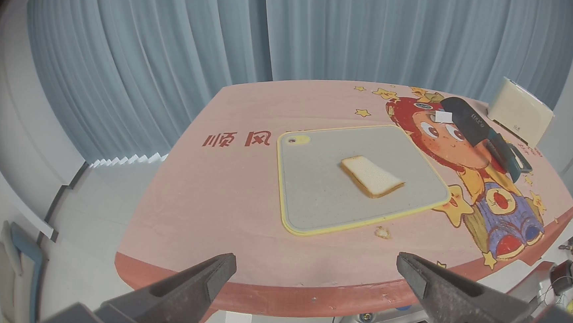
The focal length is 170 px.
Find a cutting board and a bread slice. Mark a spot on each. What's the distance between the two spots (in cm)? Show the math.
Cutting board: at (320, 200), depth ≈ 22.5 cm
Bread slice: at (373, 179), depth ≈ 23.4 cm
Gap across the image ≈ 8.0 cm
Depth gap = 23.4 - 22.5 = 0.9 cm
Straight-line distance = sqrt(gap across the image^2 + depth gap^2) = sqrt(8.0^2 + 0.9^2) = 8.1 cm
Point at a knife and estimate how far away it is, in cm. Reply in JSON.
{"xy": [465, 117], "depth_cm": 32.2}
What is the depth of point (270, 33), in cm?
74.2
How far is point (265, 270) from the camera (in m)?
0.168
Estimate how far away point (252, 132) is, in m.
0.333
